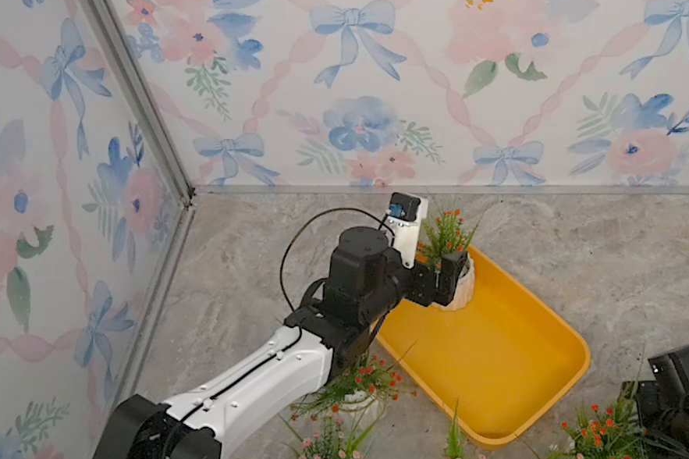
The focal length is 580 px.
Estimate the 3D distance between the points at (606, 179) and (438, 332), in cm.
52.2
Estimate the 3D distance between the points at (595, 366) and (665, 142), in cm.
49.9
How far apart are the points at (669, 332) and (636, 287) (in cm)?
10.3
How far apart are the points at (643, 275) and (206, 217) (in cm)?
86.7
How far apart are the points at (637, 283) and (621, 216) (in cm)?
16.6
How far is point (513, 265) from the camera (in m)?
1.111
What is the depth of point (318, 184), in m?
1.261
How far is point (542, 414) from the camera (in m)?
0.856
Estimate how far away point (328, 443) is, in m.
0.765
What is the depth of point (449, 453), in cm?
75.0
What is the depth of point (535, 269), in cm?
110.6
